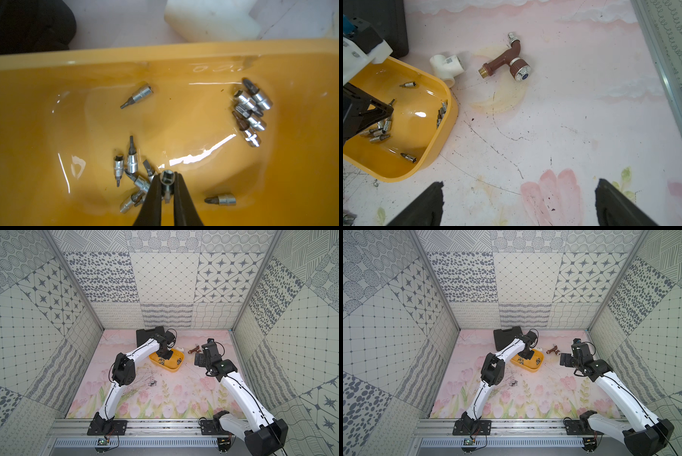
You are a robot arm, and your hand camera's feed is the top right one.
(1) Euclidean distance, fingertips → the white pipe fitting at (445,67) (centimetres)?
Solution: The gap is 28.7 centimetres.
